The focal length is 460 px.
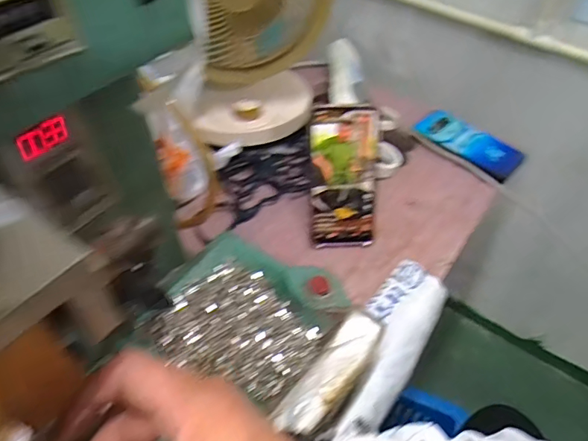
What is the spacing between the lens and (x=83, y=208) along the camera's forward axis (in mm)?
316

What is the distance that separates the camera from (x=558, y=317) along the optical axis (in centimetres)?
116.4

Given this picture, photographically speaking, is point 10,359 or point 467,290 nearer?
point 10,359

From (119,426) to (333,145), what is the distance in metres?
0.362

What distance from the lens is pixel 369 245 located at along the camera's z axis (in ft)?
1.817

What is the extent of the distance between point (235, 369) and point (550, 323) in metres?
1.089

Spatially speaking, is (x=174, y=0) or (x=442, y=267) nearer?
(x=174, y=0)

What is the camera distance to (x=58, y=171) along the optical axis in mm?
288

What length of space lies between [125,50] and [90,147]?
8.5cm

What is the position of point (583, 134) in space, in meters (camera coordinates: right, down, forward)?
(0.542, -0.161, 0.832)

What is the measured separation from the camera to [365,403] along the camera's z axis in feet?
1.432

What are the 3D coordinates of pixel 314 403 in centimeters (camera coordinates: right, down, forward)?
(1.6, 14.5, 36.7)

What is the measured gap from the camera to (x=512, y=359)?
1302 millimetres

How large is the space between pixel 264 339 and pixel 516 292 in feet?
3.195

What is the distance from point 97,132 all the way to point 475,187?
1.639 feet

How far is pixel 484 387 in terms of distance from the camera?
52.78 inches

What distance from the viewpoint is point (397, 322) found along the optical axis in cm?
49.5

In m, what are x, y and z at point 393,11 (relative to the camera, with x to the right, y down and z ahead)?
(0.192, -0.403, 0.880)

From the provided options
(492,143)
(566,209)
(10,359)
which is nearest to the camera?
(10,359)

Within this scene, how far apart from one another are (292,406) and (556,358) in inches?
45.63

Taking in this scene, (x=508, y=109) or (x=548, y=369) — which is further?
(x=548, y=369)

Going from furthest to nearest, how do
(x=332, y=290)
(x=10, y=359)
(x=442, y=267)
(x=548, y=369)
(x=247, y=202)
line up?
1. (x=548, y=369)
2. (x=247, y=202)
3. (x=442, y=267)
4. (x=332, y=290)
5. (x=10, y=359)

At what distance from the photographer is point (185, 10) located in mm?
251
